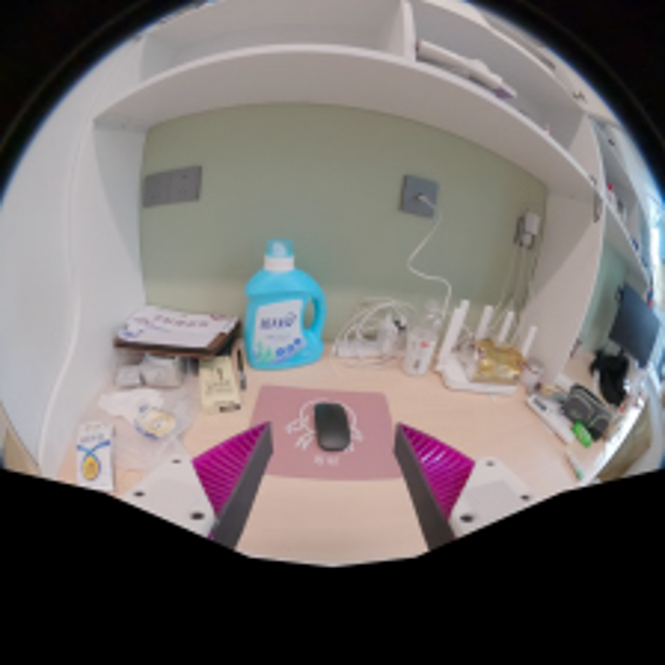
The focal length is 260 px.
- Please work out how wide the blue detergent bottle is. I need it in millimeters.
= 168
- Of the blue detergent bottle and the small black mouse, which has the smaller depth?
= small black mouse
